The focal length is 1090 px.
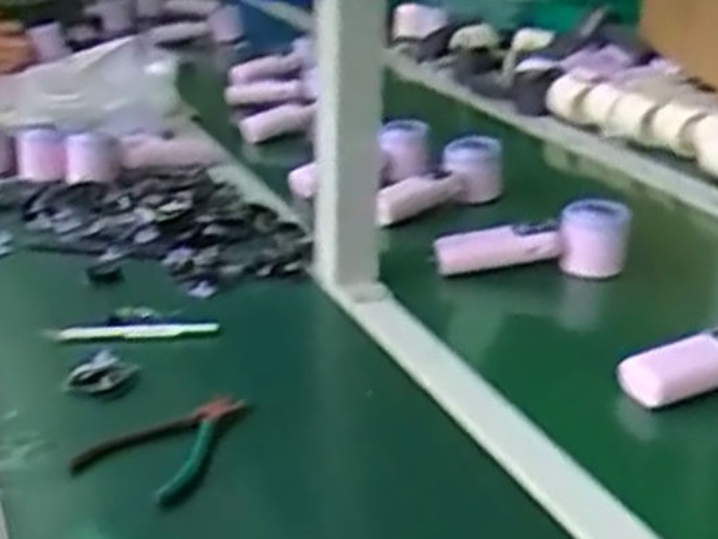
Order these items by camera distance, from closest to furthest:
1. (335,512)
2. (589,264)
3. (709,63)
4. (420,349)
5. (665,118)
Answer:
(335,512) < (420,349) < (589,264) < (665,118) < (709,63)

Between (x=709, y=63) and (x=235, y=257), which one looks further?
(x=709, y=63)

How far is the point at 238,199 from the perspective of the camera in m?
1.10

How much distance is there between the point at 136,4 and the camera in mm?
2061

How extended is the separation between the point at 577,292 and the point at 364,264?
205mm

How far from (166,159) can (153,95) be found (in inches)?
6.70

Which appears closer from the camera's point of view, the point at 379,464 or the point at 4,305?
the point at 379,464

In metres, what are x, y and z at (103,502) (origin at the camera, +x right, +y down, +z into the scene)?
(-0.149, 0.136, 0.627)

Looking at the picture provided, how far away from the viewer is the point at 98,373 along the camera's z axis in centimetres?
78.8

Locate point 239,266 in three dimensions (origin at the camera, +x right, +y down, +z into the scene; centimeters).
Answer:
(-10.7, -0.2, 97.0)

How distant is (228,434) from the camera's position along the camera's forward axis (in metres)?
0.71

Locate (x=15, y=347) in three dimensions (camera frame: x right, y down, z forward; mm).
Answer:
(-256, 58, 801)

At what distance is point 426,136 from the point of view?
3.921 feet

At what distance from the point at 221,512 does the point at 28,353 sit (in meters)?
0.24

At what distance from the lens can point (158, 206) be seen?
1.08 meters

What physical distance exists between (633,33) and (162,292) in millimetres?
1006

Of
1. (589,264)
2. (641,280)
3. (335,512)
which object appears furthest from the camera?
(641,280)

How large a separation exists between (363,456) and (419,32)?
130.2 cm

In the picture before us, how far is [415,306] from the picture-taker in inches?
39.85

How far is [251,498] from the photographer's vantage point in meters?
0.68

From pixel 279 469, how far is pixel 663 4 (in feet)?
3.48

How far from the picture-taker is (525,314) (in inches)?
39.64

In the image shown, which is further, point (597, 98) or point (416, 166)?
point (597, 98)
